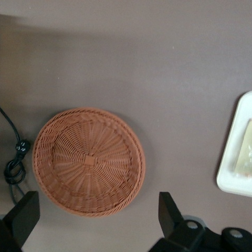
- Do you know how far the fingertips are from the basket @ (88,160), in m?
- roughly 0.395 m
